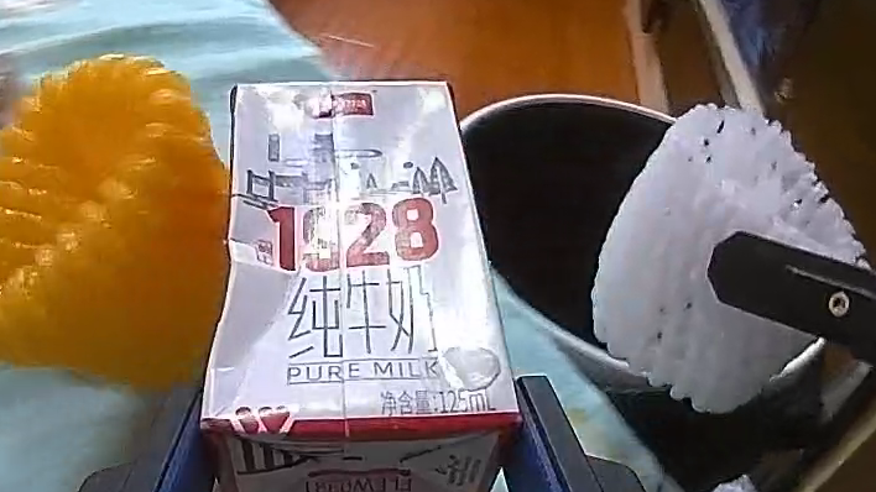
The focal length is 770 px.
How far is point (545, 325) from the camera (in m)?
0.253
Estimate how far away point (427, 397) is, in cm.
10.4
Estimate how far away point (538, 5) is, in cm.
166.1
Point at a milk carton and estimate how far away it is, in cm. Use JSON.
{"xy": [355, 273], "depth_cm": 12.2}
